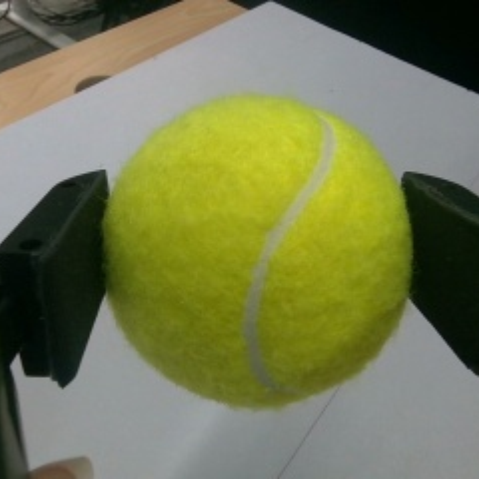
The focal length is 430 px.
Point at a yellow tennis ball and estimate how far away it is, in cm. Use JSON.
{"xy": [258, 248], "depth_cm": 7.8}
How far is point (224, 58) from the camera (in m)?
0.428
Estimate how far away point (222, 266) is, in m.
0.079
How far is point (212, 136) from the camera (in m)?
0.085
